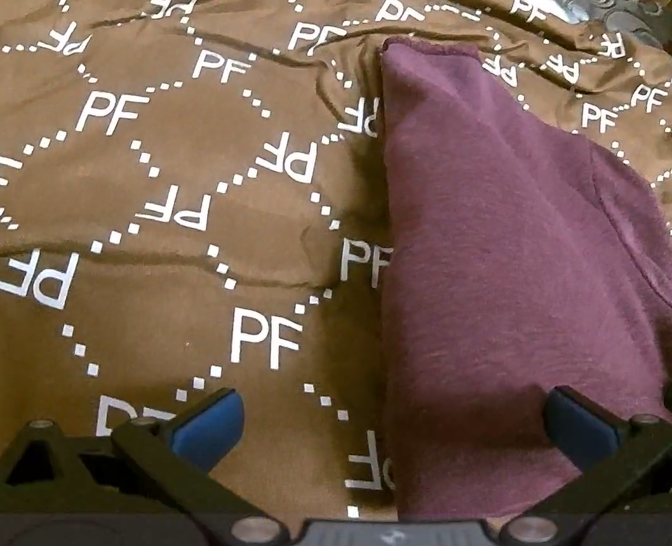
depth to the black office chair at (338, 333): Not found.
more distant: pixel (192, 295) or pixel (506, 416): Pixel (192, 295).
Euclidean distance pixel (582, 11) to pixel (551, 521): 20.6 inches.
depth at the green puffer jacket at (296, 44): Not in the image.
